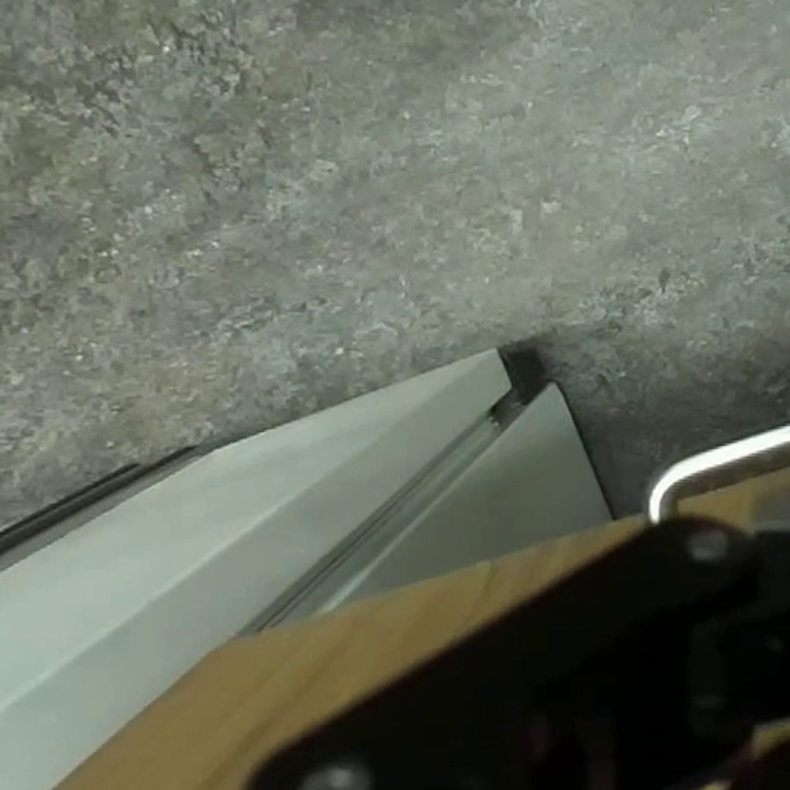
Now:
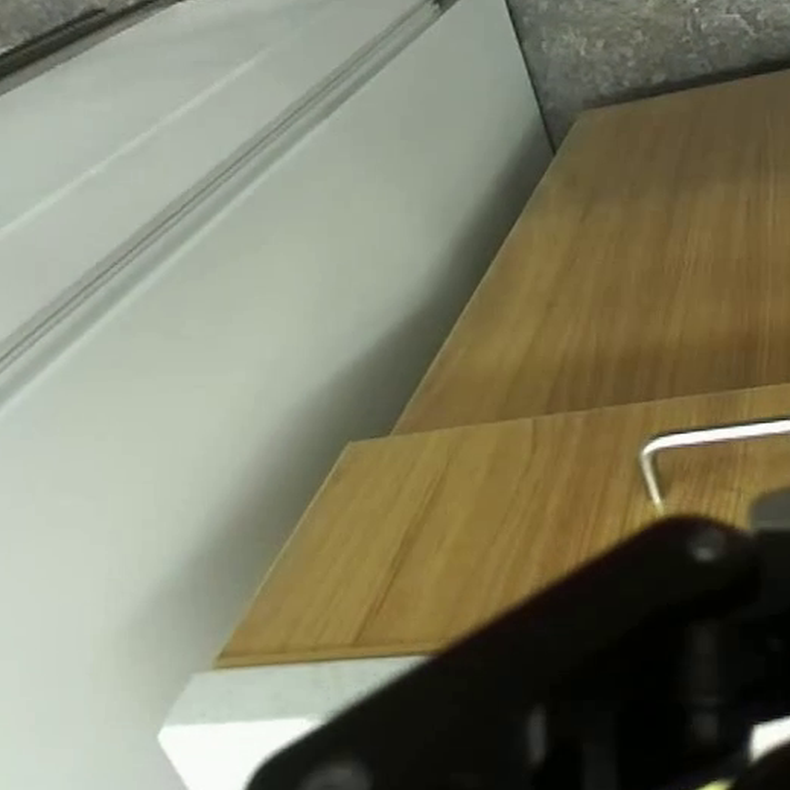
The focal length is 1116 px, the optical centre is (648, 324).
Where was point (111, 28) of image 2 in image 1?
[147, 479]
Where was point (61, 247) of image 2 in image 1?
out of view
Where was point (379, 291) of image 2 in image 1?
hidden
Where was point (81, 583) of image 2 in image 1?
out of view
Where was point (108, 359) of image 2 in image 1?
out of view
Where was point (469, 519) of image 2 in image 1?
out of view
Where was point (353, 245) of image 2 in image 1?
hidden
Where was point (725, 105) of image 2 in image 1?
out of view
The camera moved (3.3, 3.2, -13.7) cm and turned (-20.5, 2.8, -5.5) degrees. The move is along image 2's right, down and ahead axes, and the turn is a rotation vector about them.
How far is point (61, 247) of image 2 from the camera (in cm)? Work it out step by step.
In image 1: out of view, so can't triangulate
Depth by eye ≈ 50.5 cm
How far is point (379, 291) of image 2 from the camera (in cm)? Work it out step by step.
In image 1: hidden, so can't triangulate
Depth by eye ≈ 78.0 cm
